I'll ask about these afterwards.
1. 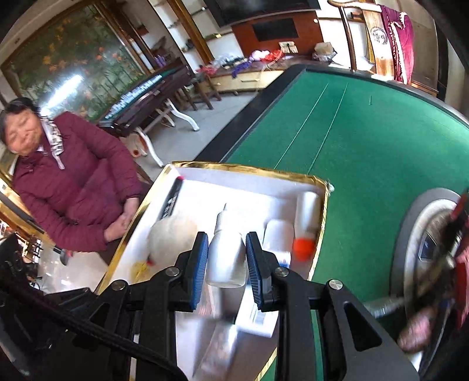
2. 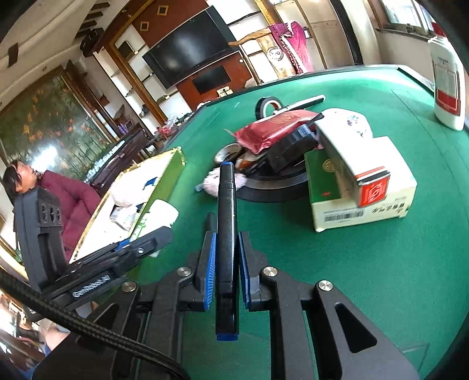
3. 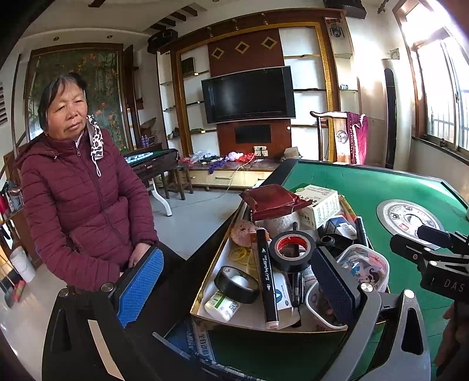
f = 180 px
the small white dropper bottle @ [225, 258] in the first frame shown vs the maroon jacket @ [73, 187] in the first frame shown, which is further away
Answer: The maroon jacket
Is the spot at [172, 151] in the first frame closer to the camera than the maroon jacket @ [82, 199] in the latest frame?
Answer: No
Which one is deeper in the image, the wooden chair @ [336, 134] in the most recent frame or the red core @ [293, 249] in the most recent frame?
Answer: The wooden chair
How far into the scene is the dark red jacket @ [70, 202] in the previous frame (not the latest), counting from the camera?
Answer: About 0.613 m
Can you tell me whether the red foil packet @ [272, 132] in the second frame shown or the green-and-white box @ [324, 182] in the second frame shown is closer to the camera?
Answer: The green-and-white box
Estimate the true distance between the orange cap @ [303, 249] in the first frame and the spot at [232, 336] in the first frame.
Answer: About 0.106 m
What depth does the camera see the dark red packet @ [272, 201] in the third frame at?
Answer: About 0.256 m
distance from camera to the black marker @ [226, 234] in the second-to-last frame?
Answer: About 0.110 m
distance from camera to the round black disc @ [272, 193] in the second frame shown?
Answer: About 0.213 m
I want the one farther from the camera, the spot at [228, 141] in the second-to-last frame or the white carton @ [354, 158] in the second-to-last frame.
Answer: The spot at [228, 141] in the second-to-last frame
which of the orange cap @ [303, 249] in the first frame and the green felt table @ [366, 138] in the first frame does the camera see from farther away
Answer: The green felt table
